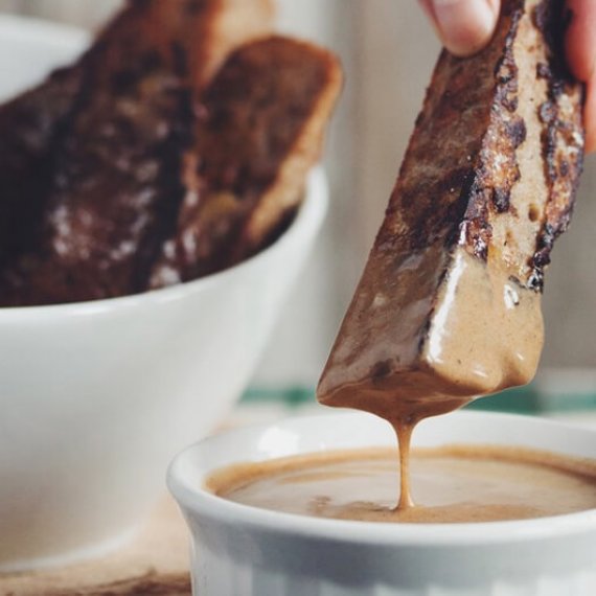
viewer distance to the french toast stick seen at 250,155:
35.3 centimeters.
